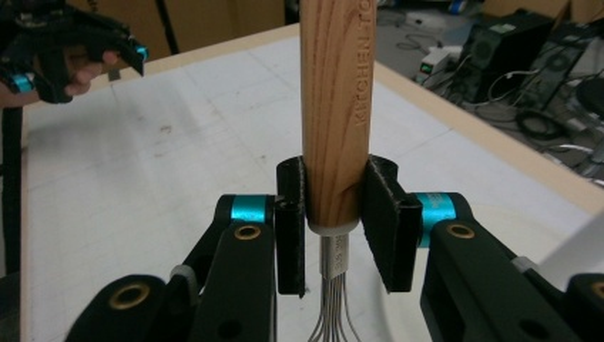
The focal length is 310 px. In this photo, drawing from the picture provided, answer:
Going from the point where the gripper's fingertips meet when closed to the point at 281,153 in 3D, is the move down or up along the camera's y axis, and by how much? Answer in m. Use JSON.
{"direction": "up", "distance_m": 0.029}

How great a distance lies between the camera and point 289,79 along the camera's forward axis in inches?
20.83

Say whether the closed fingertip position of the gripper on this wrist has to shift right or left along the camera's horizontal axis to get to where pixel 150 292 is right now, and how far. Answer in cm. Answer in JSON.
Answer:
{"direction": "left", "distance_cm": 3.4}

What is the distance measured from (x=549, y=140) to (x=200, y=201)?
1.621 metres

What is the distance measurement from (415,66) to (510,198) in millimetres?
1797

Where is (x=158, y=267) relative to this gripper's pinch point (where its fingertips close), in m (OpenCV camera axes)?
(-0.143, 0.084, 0.177)

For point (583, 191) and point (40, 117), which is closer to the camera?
point (583, 191)

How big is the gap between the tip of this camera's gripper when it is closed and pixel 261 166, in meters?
0.277

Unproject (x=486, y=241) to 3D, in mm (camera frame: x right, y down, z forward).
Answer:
(38, 15, 63)

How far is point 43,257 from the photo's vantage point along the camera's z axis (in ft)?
0.985

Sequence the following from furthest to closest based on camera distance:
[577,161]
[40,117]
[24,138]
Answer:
[577,161] > [40,117] > [24,138]

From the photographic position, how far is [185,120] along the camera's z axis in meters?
0.454

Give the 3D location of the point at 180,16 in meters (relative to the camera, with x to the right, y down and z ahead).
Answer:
(-0.669, -0.851, 1.697)

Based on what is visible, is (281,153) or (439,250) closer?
(439,250)

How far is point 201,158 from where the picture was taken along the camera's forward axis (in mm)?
394

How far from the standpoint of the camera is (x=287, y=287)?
7.7 cm

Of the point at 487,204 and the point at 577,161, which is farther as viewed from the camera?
the point at 577,161

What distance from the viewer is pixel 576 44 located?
50.17 inches

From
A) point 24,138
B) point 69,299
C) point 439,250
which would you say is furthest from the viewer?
point 24,138

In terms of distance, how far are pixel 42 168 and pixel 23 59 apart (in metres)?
0.151

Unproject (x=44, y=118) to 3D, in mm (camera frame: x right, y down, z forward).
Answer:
(-390, -78, 466)

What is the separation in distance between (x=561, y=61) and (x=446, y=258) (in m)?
1.740

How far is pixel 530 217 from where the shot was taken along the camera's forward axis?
12.33 inches

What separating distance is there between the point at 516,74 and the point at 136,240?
1.780 meters

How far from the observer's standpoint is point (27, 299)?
27.1cm

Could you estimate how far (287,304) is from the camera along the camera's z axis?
0.859 feet

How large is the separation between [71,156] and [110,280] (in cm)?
21.3
